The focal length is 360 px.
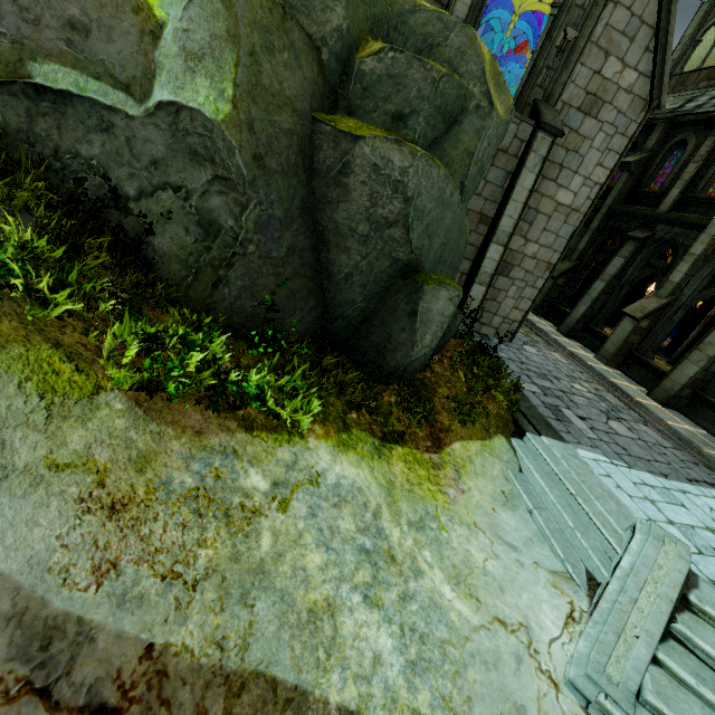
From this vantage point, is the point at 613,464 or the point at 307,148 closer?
the point at 307,148

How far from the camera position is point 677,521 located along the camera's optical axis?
6.29 meters

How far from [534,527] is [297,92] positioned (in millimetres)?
7887

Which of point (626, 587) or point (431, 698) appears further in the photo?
point (626, 587)

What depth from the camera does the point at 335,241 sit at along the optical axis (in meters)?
6.38

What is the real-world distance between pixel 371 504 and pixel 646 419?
9.97m

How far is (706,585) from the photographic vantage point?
4.98 metres

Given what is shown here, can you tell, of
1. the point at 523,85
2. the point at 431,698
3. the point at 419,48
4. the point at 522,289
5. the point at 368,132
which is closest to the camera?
the point at 431,698

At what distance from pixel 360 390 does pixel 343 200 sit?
130 inches

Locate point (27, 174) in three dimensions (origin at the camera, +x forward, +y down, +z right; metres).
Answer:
(4.25, -2.17, -3.93)

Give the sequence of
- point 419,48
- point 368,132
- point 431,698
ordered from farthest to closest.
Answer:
point 419,48, point 368,132, point 431,698

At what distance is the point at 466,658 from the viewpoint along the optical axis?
3.95 meters

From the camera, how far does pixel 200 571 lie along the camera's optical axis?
3.26 meters

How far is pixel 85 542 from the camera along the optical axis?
2.86 metres

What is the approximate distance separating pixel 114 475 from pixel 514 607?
4899 millimetres

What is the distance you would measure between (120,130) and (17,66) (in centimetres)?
108

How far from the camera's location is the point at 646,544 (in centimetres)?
488

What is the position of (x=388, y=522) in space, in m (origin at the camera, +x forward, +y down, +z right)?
(4.86, 2.24, 0.42)

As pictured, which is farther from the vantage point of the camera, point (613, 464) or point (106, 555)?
point (613, 464)

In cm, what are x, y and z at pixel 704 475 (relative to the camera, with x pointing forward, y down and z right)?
(848, 279, 822)

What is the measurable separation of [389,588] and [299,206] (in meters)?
5.64

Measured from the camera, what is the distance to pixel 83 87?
14.1 ft

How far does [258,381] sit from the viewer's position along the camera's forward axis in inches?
202
